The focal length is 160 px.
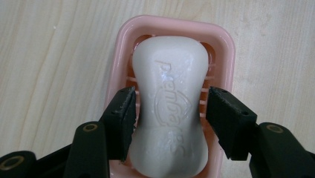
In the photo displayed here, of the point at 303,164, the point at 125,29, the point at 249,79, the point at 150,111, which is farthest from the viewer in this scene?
the point at 249,79

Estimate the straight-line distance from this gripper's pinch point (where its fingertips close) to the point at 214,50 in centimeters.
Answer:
4.9

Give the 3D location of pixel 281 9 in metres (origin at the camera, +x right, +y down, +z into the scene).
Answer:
(0.111, -0.072, 0.143)

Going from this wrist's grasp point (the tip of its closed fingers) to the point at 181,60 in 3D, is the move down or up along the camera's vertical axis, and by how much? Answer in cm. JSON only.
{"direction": "up", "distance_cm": 2.3}

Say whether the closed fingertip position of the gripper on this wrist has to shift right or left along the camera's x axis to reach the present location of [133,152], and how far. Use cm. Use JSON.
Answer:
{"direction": "left", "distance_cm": 2.2}

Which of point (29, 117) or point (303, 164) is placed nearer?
point (303, 164)

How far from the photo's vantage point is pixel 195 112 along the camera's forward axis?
0.085m

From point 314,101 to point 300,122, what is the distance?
0.022 meters

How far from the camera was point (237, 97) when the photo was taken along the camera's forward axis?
0.140 metres

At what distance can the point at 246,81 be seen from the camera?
141 millimetres

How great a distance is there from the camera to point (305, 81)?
14.0cm

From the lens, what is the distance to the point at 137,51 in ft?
0.299

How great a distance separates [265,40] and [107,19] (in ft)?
0.471

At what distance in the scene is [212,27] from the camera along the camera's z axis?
0.111 metres

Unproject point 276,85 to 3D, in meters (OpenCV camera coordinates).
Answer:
(0.104, -0.003, 0.140)

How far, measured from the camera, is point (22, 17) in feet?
0.488

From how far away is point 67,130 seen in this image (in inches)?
5.61

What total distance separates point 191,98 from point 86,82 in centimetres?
10.2

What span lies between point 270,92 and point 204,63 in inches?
3.52

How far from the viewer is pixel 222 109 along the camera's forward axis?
79 millimetres

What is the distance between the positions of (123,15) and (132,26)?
0.041 meters

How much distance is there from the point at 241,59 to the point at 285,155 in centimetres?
10.7

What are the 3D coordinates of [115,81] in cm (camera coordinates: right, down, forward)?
(-3.0, -0.6, 11.4)

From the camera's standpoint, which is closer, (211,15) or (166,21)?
(166,21)

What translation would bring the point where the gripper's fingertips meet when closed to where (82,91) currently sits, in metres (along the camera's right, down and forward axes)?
(-0.077, -0.005, 0.031)

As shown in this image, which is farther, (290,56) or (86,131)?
(290,56)

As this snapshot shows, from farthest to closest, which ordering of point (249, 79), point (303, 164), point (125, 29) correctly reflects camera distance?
point (249, 79), point (125, 29), point (303, 164)
